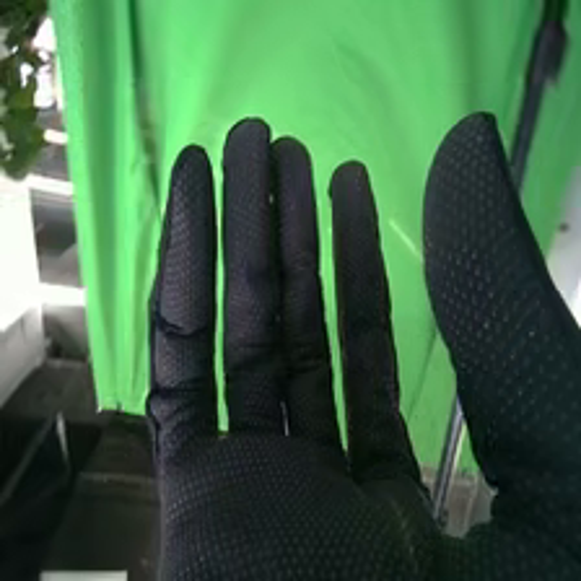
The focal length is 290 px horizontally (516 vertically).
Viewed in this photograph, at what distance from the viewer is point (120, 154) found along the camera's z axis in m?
1.093

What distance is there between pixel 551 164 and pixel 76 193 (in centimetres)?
183.0

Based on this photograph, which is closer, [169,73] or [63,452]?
[169,73]

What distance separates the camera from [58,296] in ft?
9.368

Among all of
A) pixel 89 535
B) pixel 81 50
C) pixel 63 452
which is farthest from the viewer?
pixel 63 452

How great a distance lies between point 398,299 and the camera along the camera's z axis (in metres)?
1.252

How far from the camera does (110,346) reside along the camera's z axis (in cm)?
123.2

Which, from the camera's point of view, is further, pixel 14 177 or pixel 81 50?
pixel 14 177

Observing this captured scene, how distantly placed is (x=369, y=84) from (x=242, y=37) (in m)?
0.477

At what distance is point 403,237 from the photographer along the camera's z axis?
1.198 metres

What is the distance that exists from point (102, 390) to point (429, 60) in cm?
151.9

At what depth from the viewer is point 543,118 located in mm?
1097

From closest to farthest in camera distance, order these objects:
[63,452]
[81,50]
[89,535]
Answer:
[81,50]
[89,535]
[63,452]

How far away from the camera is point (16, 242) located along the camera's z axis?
2.610 meters

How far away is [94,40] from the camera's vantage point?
1001 millimetres

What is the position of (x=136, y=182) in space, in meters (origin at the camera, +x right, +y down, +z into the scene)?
(-0.592, -0.224, 1.097)

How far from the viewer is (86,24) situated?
38.73 inches

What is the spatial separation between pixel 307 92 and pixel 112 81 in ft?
2.313

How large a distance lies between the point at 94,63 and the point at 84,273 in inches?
17.91

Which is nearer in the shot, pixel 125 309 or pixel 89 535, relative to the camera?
pixel 125 309

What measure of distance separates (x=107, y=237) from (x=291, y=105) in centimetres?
78.4

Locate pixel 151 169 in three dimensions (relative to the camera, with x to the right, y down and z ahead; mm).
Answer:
(-530, -250, 1091)

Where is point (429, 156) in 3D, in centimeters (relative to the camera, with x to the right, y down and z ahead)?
(52.9, -28.9, 113.7)
